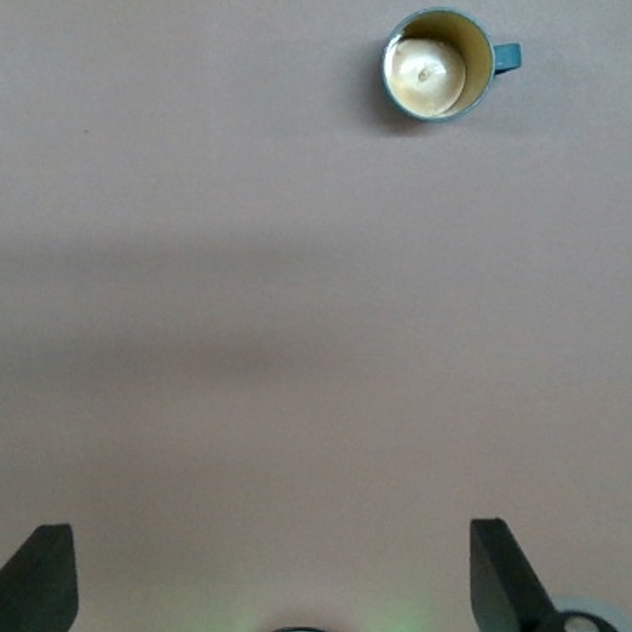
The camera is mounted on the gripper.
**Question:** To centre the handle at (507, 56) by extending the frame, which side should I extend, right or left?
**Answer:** right

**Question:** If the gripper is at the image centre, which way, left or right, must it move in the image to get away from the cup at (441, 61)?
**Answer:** left

